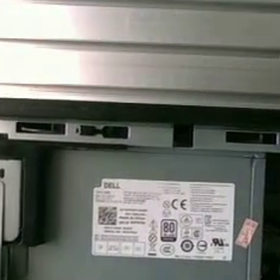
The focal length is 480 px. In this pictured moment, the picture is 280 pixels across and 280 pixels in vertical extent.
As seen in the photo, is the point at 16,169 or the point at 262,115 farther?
the point at 16,169

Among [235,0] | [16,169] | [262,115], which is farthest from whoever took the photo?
[235,0]

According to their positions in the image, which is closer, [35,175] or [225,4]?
[35,175]

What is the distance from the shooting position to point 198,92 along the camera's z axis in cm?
42.0

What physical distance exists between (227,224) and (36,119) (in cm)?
11.7

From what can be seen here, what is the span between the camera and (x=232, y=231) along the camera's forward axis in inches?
9.96

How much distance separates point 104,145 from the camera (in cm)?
26.3

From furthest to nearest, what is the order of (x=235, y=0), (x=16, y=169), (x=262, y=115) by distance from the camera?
1. (x=235, y=0)
2. (x=16, y=169)
3. (x=262, y=115)

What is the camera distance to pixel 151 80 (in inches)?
16.88

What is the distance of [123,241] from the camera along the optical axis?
26.5 cm

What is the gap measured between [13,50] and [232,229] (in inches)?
11.30

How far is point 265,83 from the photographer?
0.41 metres

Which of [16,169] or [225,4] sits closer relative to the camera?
[16,169]

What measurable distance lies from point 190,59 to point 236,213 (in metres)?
0.20

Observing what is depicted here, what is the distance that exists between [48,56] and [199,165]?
0.777 feet

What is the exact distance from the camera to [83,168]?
271 millimetres

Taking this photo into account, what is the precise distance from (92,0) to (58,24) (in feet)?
0.12

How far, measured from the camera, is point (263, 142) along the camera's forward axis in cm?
24.4

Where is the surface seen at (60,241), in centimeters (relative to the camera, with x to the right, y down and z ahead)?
(-4.3, 5.6, 27.1)

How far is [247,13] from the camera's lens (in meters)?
0.41

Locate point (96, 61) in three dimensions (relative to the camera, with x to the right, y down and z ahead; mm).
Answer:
(-37, -68, 440)

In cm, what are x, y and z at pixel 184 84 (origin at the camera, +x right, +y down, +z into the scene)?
(4.0, -4.9, 42.2)

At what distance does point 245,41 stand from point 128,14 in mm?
106
